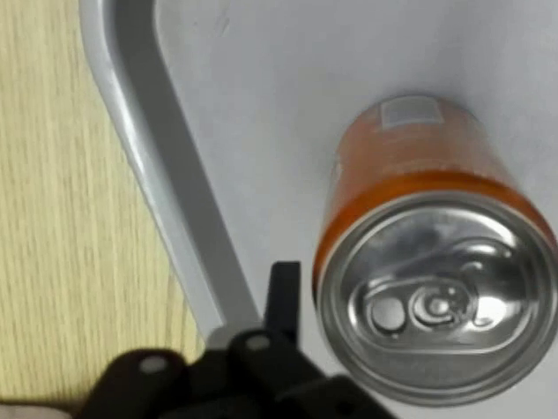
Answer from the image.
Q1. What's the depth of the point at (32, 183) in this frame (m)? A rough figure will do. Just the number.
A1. 0.26

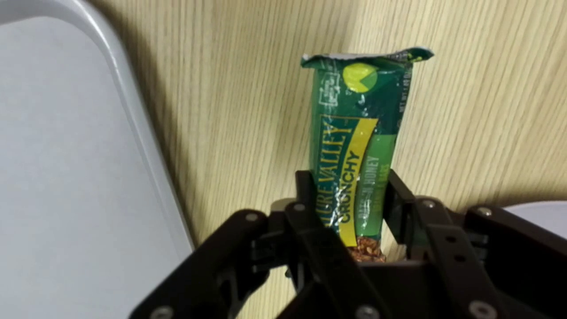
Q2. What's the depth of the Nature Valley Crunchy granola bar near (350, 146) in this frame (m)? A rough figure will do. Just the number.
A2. 0.14

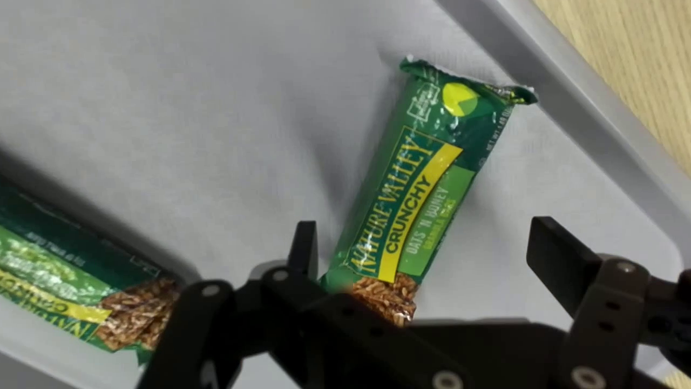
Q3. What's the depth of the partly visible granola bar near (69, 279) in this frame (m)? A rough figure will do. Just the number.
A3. 0.16

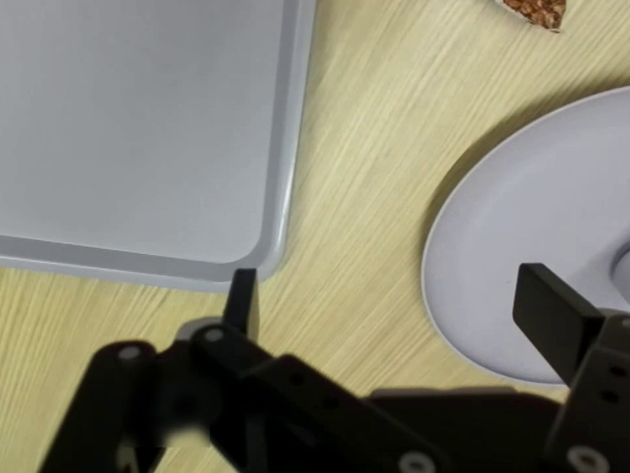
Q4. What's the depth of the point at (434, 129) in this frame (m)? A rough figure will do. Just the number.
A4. 0.33

